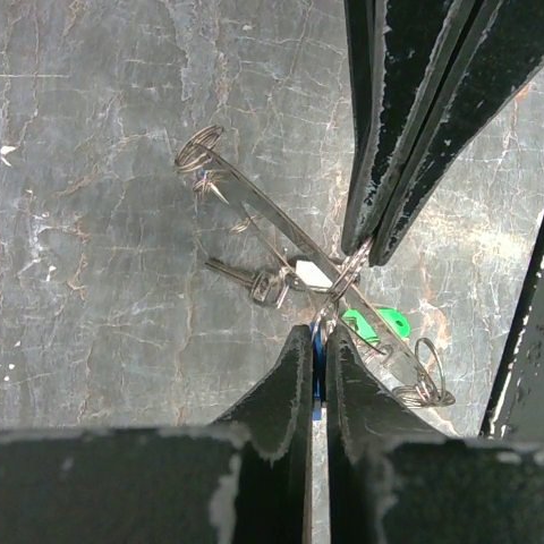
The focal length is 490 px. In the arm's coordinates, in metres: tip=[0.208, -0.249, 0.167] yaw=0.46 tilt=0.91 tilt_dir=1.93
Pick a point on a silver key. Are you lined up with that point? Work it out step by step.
Silver key: at (268, 288)
Spot straight below the gripper: (290, 308)
Error right in the image ≈ -0.014 m
Error up in the image ≈ 0.012 m
Image right, in the arm's axes = (cos(yaw), sin(yaw)) = (cos(0.46), sin(0.46)) = (0.896, 0.444)
Image up, in the arm's axes = (-sin(yaw), cos(yaw)) = (-0.444, 0.896)
Move = error right × image right + error up × image up = -0.014 × (0.896, 0.444) + 0.012 × (-0.444, 0.896) = (-0.018, 0.005) m
New position = tip + move = (0.208, -0.249) + (-0.018, 0.005) = (0.190, -0.244) m
Distance to move = √((-0.018)² + 0.005²) = 0.019 m
Lined up (within 0.02 m)? 0.019 < 0.02, so yes
